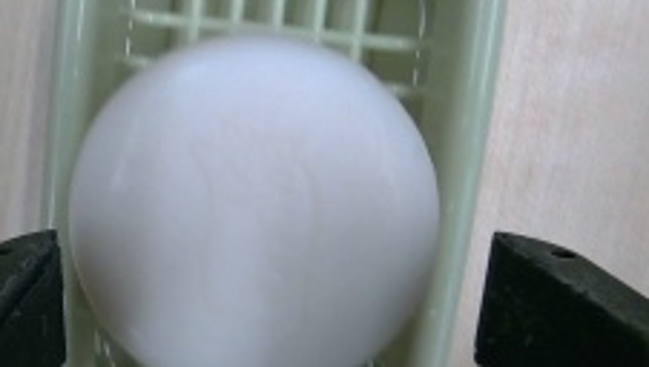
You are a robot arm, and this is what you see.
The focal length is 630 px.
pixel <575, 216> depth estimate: 164 millimeters
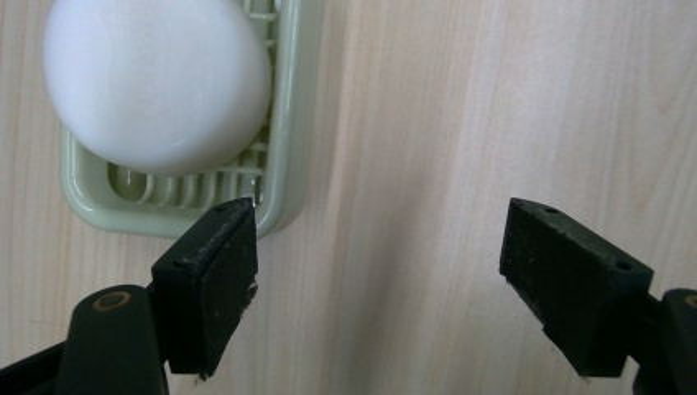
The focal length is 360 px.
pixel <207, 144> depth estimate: 108 millimeters
